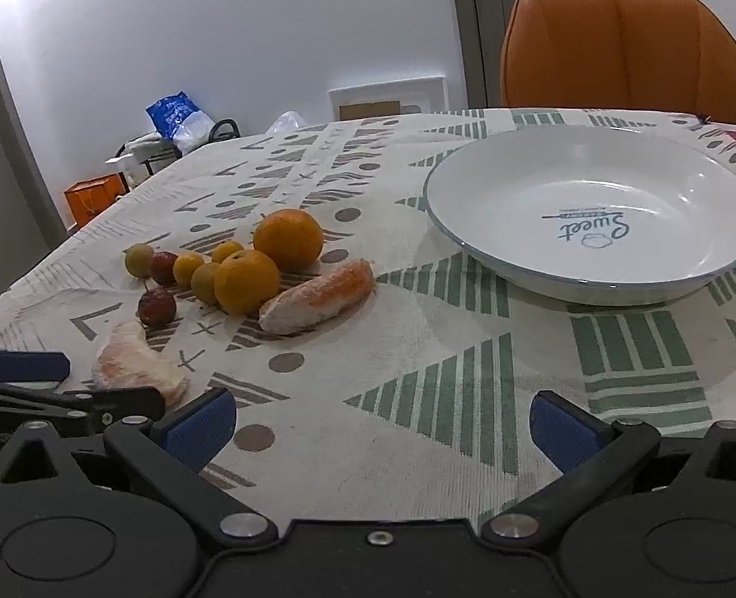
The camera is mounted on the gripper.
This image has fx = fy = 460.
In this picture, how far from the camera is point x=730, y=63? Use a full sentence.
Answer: The z-distance from the camera to point x=730, y=63 is 0.502 m.
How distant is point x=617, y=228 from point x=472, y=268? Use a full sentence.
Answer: The estimated distance from point x=617, y=228 to point x=472, y=268 is 0.098 m.
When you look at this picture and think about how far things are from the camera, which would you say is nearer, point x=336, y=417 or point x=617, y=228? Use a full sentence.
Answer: Depth-wise, of point x=336, y=417 and point x=617, y=228, the nearer is point x=336, y=417.
